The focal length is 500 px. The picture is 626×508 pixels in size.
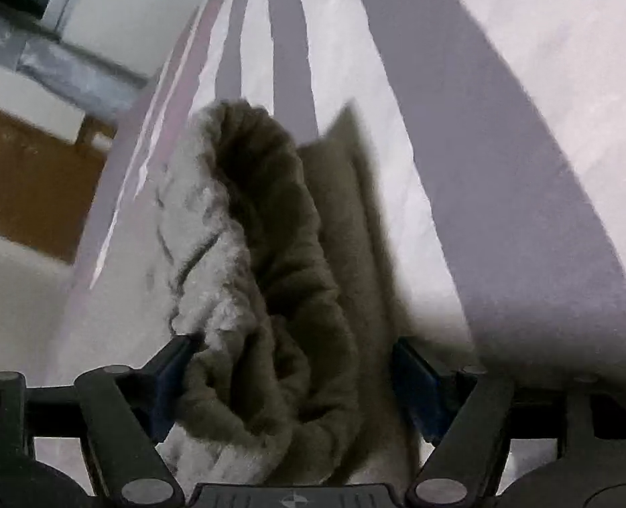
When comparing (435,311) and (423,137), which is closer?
(435,311)

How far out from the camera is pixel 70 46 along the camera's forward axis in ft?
5.46

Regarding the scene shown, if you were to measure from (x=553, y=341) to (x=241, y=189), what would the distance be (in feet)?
0.37

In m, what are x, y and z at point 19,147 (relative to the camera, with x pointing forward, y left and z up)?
(1.929, 1.322, 0.466)

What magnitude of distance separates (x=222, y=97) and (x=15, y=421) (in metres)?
0.45

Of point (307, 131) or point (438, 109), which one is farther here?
point (307, 131)

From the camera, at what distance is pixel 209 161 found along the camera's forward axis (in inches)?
6.54

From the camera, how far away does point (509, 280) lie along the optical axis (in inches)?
5.17

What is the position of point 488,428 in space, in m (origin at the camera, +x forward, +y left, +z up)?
(0.074, -0.028, -0.028)

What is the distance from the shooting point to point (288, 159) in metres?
0.17

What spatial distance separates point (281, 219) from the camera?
165 millimetres

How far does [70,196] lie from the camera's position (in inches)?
85.45

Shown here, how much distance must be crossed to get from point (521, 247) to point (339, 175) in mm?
93

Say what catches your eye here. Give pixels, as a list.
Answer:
- pants (255, 274)

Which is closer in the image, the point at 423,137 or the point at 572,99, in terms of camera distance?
the point at 572,99

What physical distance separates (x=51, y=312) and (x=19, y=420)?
2716mm

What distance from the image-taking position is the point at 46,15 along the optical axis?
5.226 feet

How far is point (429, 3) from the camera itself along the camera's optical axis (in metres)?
0.21
